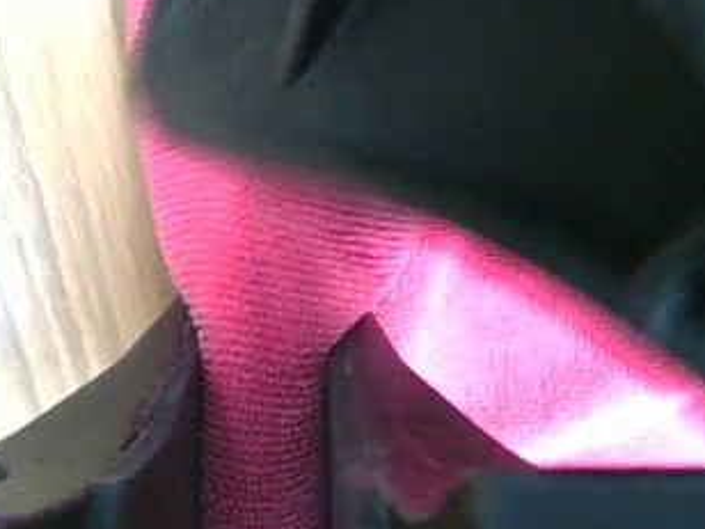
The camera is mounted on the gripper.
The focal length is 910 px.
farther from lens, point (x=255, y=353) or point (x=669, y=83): point (x=255, y=353)
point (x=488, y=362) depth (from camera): 0.176 metres
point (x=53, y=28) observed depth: 0.152 metres
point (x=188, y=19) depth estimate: 0.107 metres
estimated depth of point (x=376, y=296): 0.136 metres
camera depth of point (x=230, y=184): 0.127 metres
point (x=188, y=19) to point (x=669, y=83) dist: 0.063 metres
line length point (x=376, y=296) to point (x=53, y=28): 0.073 metres
